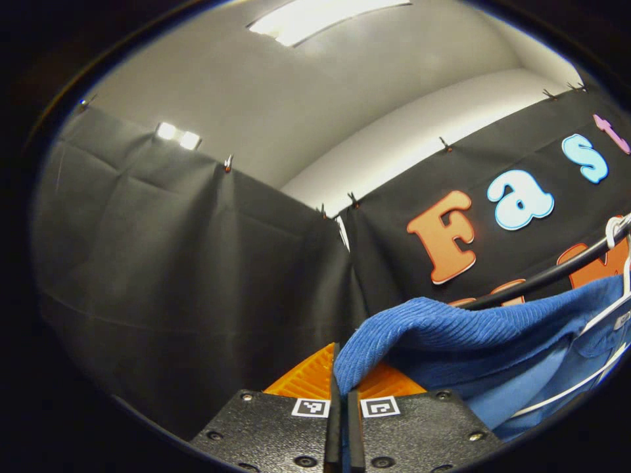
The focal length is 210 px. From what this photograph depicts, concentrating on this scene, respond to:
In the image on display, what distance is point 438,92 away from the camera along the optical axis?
1285mm

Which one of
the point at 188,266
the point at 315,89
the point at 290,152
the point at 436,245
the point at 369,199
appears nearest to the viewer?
the point at 188,266

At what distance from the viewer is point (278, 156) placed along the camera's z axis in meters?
2.229

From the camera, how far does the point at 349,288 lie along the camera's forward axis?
860mm

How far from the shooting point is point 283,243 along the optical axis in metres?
0.745

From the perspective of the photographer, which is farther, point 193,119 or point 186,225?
point 193,119

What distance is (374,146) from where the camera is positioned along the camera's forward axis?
70.33 inches

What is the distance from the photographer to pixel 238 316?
1.548 feet

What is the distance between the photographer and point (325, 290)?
75.8 centimetres

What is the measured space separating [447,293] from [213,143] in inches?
93.55

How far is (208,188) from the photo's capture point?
617 millimetres

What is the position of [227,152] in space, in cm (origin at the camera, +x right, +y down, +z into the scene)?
(-99.4, -102.7, 197.7)

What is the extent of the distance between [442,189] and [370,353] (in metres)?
0.807

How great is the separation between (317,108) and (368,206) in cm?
142.6

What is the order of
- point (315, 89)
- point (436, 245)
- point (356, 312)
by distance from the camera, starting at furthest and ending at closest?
point (315, 89) > point (356, 312) > point (436, 245)

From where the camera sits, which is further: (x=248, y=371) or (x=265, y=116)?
(x=265, y=116)

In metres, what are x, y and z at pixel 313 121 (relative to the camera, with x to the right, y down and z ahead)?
(-0.067, -1.312, 1.820)

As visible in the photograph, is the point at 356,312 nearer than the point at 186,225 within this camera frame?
No

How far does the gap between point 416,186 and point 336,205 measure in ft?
1.624

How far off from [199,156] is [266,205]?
0.355 metres

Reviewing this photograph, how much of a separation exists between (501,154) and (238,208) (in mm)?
993

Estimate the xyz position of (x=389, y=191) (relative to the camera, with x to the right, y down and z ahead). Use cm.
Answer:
(34.0, -24.2, 91.5)

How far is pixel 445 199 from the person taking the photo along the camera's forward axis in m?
0.668
